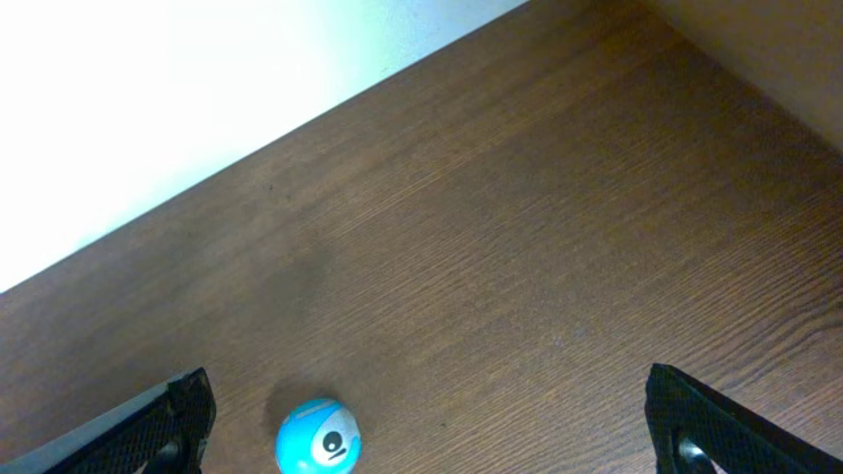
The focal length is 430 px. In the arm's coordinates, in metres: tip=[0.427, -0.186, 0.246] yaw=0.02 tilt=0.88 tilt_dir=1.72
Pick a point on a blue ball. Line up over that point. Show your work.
Blue ball: pixel (318, 445)
Where the gripper would land: (472, 422)
Error right in the picture ≈ -0.099 m
Error up in the picture ≈ -0.016 m
Picture right, in the arm's axes = (cos(yaw), sin(yaw)) = (cos(0.02), sin(0.02)) = (1.000, 0.020)
Picture up, in the arm's axes = (-sin(yaw), cos(yaw)) = (-0.020, 1.000)
Move = error right * picture right + error up * picture up = -0.099 * (1.000, 0.020) + (-0.016) * (-0.020, 1.000) = (-0.099, -0.018) m
New position = tip + move = (0.427, -0.186) + (-0.099, -0.018) = (0.328, -0.204) m
Distance to move = sqrt((-0.099)^2 + (-0.018)^2) = 0.101 m
Lined up to begin with (within 0.02 m)? 0.101 >= 0.02, so no
